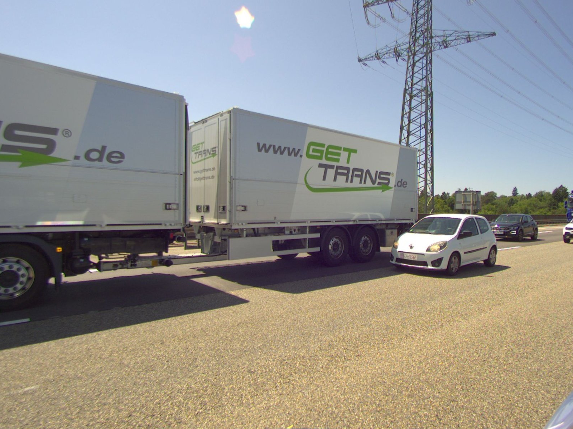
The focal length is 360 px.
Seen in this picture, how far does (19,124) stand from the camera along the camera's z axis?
5.41 meters

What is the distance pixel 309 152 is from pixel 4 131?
591cm

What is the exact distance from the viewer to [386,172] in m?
11.0

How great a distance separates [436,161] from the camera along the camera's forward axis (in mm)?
71613

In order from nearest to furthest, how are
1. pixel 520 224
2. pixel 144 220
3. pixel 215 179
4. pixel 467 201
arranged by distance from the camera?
pixel 144 220, pixel 215 179, pixel 520 224, pixel 467 201

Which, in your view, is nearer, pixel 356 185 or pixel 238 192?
pixel 238 192

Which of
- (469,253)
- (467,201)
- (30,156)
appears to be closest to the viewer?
(30,156)

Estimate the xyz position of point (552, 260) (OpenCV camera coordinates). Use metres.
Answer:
(8.55, 1.43, 11.06)

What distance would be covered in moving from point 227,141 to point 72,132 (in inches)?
111

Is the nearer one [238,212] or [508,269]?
[238,212]

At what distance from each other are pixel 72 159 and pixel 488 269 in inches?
379

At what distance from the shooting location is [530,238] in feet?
68.3

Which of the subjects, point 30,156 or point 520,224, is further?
point 520,224

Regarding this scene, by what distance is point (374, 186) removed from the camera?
34.9 ft

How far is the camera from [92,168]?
6115 mm

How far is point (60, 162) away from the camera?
5708mm

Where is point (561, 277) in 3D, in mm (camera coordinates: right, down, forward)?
(6447, 1423, 8050)

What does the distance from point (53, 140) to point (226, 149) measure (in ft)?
10.3

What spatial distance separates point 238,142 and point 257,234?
2.66 m

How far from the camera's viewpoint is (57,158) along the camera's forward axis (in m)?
5.68

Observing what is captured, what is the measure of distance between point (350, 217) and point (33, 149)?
23.7 ft

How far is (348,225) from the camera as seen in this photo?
10664 millimetres

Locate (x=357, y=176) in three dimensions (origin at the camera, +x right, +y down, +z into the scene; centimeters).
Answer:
(203, -105, 1008)
